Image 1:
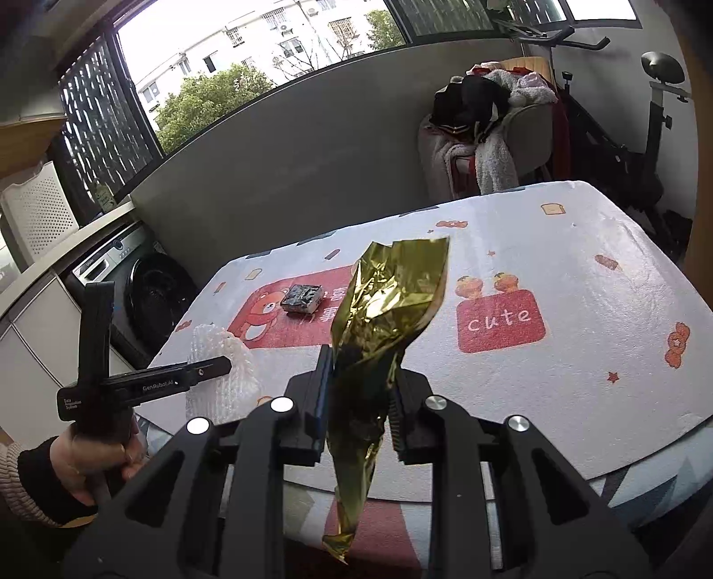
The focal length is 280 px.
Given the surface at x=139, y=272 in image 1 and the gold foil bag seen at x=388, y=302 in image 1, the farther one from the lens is the surface at x=139, y=272 in image 1.
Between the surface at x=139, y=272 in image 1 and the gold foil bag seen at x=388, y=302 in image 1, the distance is 1128 millimeters.
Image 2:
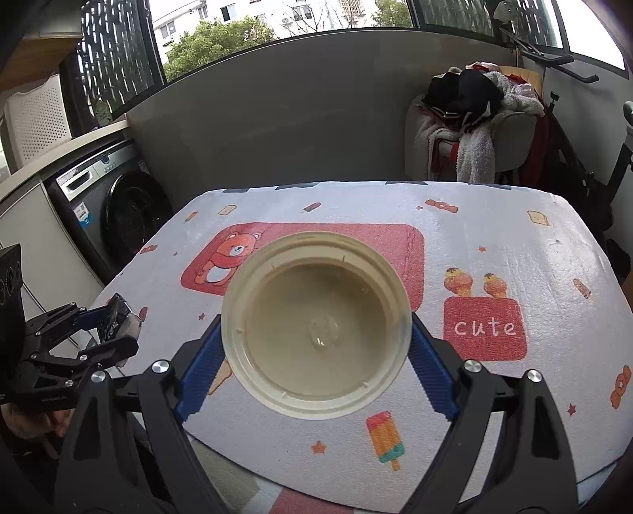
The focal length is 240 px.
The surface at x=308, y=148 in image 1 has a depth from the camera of 1089 millimeters.
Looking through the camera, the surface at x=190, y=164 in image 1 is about 971 millimeters away.
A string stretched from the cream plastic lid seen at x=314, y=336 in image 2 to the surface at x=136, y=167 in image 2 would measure 1220 millimeters.
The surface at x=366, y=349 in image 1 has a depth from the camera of 92 millimeters.
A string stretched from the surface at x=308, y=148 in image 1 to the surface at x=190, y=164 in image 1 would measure 542 millimeters.
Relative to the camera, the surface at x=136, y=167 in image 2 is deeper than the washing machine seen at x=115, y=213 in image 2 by 170 millimeters.
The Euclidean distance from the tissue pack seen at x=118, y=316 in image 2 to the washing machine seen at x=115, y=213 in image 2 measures 841 millimeters.
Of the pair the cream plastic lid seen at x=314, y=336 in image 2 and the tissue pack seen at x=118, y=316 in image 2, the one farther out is the tissue pack.
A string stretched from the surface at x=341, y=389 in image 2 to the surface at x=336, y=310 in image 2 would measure 39 millimeters.
